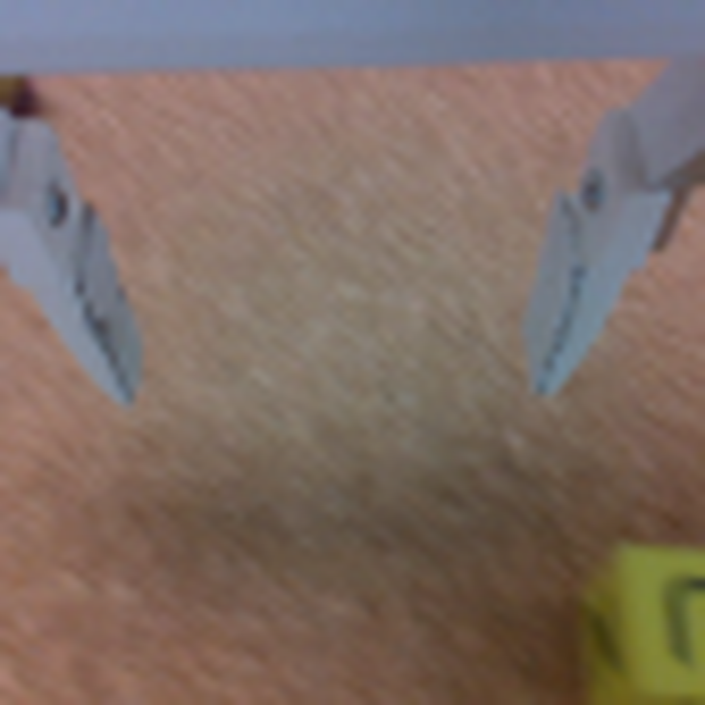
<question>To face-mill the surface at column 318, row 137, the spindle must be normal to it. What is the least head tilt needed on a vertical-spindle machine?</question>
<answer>0°</answer>
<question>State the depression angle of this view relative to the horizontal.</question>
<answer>55°</answer>
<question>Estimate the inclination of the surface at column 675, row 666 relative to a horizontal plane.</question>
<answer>1°</answer>
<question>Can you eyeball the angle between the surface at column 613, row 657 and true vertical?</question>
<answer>1°</answer>
